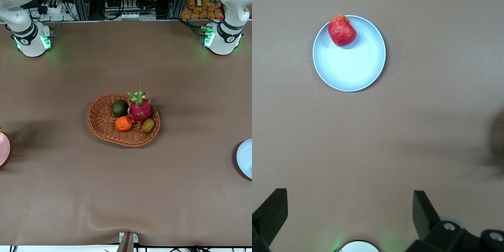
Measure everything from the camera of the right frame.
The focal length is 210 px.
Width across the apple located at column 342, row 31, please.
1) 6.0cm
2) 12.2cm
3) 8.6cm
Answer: 1
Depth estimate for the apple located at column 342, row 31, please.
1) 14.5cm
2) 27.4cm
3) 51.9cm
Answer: 3
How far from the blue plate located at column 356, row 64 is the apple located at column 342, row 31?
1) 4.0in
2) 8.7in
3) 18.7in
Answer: 1
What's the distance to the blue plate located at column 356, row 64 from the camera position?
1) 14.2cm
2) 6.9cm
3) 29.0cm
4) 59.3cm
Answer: 4
